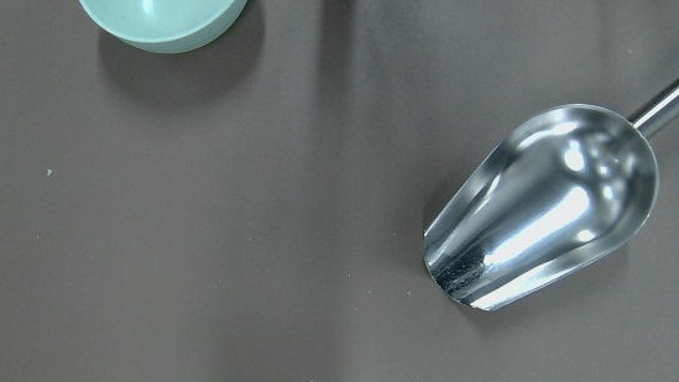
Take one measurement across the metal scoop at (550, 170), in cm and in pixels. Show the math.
True size ≈ 9.9 cm
Opposite edges: (526, 121), (595, 260)
Apparent size = √((595 − 526)² + (260 − 121)²) = 155 px
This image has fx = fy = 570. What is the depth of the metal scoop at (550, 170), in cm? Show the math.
Depth = focal length × true size ÷ apparent size = 570 × 9.9 ÷ 155 = 36.4 cm
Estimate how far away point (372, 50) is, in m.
0.421
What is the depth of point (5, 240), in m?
0.455
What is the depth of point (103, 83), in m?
0.454
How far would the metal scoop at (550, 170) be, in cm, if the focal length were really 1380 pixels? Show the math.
Depth = focal length × true size ÷ apparent size = 1380 × 9.9 ÷ 155 = 88.1 cm
